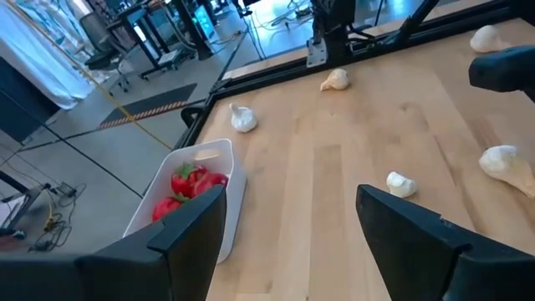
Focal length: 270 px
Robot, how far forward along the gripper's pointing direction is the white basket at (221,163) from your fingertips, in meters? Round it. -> 0.36 meters
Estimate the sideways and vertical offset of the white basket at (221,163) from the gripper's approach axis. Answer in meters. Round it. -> 0.10 meters left; 0.13 meters down
